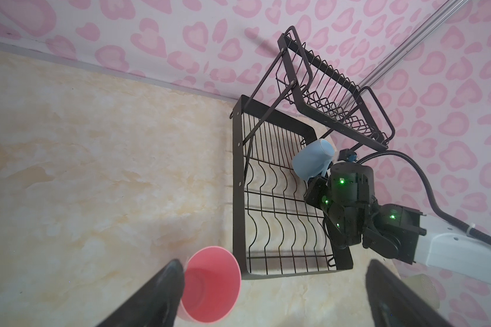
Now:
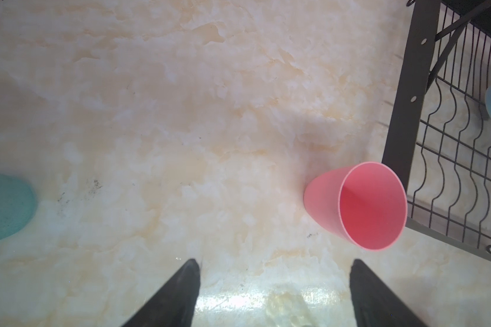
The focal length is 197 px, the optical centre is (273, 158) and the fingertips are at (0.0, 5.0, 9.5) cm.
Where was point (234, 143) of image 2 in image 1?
[75, 279]
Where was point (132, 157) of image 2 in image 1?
out of view
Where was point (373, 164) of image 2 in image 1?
[208, 249]
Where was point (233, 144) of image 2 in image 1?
[73, 280]
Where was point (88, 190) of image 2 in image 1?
out of view
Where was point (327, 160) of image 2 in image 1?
[188, 251]
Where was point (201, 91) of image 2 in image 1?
[21, 237]
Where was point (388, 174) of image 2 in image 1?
[222, 254]
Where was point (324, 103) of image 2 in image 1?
[176, 204]
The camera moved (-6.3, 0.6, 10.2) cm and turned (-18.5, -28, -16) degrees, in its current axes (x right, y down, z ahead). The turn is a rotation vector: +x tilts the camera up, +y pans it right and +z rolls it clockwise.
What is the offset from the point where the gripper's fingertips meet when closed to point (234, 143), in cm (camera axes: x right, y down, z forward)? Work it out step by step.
In image 1: (75, 279)
Lens distortion: small
Without the rotation = (75, 279) rotated by (18.5, 28, 16) degrees = (211, 156)
Disparity in x = 211 − 234 = -23 px
Pixels from centre = 211 − 273 = -62 px
Depth = (focal length × move right − pixels from centre × move ahead) ÷ disparity = (197 × (-6.3) − (-62) × 10.2) ÷ (-23) = (-1241.1 − (-632.4)) ÷ (-23) = -608.7 ÷ (-23) = 26.5 cm
Right of the camera ≈ -5.2 cm
Down from the camera ≈ -1.8 cm
Offset = (right, down, depth) − fingertips = (-5.2, -1.8, 26.5) − (0.0, 5.0, 9.5) = (-5.2, -6.8, 17.0) cm
Between the fingers? no
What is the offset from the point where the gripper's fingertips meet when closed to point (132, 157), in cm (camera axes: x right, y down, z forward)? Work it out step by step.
In image 1: out of view, so can't triangulate
Estimated depth ≈ 23.2 cm
Right of the camera = (x − centre x) × depth ÷ focal length = (132 − 273) × 23.2 ÷ 197 = -16.6 cm
Down from the camera = (y − centre y) × depth ÷ focal length = (157 − 158) × 23.2 ÷ 197 = -0.1 cm
Offset = (right, down, depth) − fingertips = (-16.6, -0.1, 23.2) − (0.0, 5.0, 9.5) = (-16.6, -5.1, 13.7) cm
Between the fingers? no
